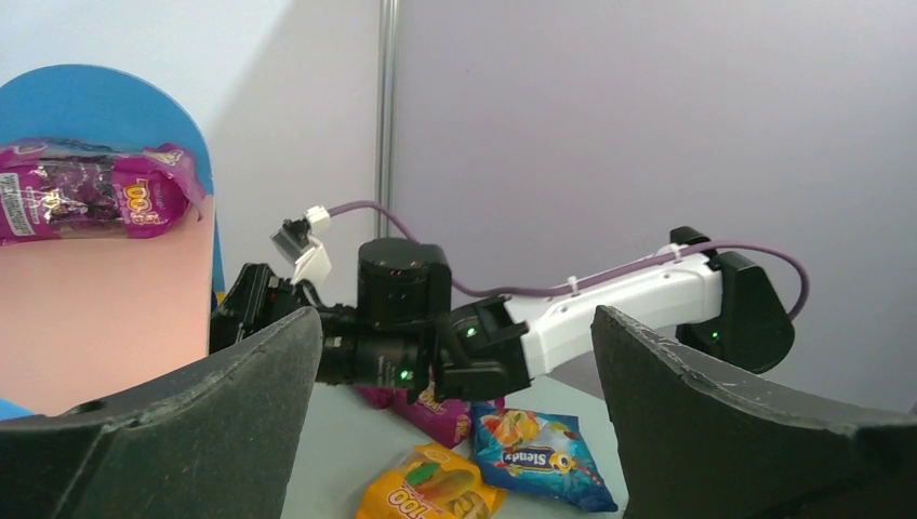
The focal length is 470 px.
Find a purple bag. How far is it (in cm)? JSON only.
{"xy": [440, 418], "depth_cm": 75.1}
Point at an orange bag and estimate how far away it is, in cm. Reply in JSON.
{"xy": [434, 487], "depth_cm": 61.3}
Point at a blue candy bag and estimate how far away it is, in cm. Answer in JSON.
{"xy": [533, 458], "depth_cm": 69.6}
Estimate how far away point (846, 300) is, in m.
0.68
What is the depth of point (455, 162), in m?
0.97
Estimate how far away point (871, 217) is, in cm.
64.3
